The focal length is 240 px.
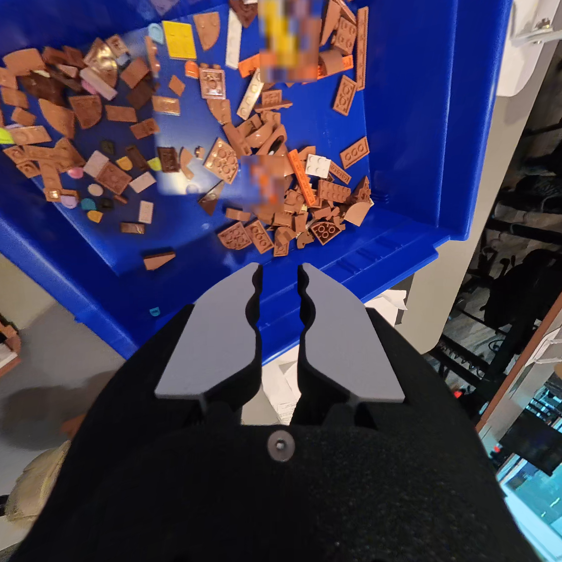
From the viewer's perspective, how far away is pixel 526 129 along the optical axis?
1555 mm

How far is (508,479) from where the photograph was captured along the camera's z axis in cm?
419.1

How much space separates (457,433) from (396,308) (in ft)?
1.030

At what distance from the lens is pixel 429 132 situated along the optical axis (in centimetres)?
18.2

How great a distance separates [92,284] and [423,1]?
0.279 m

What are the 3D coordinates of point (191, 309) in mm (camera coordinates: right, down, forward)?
(-35, 11, 92)

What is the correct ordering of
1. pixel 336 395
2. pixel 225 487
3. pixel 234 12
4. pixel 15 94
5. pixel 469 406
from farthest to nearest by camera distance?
1. pixel 469 406
2. pixel 234 12
3. pixel 15 94
4. pixel 336 395
5. pixel 225 487

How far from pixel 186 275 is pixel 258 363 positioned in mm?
168

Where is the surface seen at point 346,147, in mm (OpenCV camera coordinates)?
(63, -129, 228)

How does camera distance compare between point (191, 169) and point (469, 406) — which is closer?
point (191, 169)

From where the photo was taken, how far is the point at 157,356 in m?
0.073

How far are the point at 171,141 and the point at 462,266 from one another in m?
0.475

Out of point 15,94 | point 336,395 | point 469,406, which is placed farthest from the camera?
point 469,406

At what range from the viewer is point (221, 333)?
0.268ft

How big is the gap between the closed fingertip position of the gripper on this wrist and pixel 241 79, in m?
0.143

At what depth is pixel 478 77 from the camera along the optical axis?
5.72 inches

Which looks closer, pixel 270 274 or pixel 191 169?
pixel 191 169

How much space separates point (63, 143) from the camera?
14.5 centimetres

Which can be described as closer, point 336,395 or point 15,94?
point 336,395

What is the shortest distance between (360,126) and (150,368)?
258 millimetres

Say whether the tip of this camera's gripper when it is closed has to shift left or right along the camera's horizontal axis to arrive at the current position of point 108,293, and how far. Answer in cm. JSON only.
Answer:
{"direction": "left", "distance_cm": 12.5}

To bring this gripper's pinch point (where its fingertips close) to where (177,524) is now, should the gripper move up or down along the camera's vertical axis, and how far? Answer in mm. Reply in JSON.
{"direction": "down", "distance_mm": 49}

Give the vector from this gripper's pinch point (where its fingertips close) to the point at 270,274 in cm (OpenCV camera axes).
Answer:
(-1.0, 0.2, 8.6)

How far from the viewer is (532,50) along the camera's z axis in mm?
264

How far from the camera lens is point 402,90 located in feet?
0.603

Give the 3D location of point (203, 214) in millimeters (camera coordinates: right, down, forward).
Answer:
(-66, -56, 201)

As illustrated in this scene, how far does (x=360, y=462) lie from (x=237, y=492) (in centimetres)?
2.4
